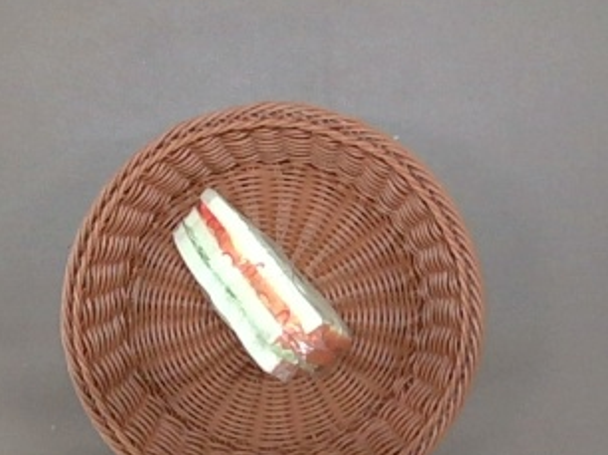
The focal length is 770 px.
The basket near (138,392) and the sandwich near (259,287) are 0.152 metres apart.
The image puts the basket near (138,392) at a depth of 0.559 metres.
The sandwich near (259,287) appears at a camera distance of 0.477 metres.
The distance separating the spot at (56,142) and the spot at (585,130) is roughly 0.395 metres.
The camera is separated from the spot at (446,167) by 0.589 metres.
